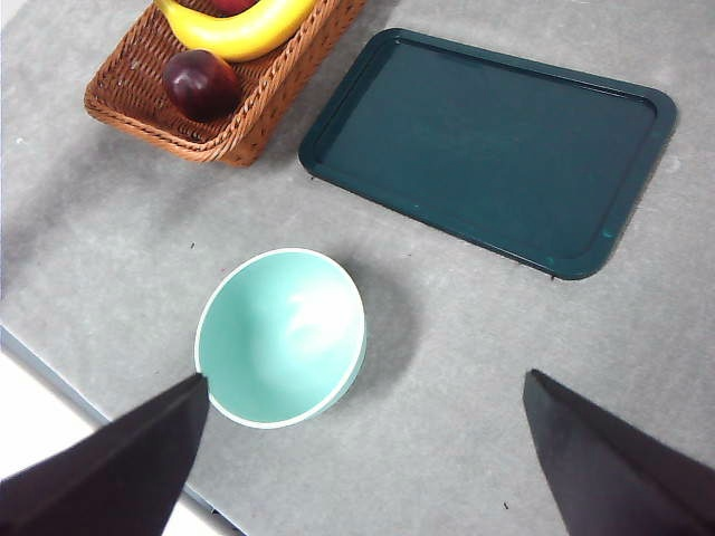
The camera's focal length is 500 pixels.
the dark teal tray located at (525, 156) major axis length - 26.9 cm
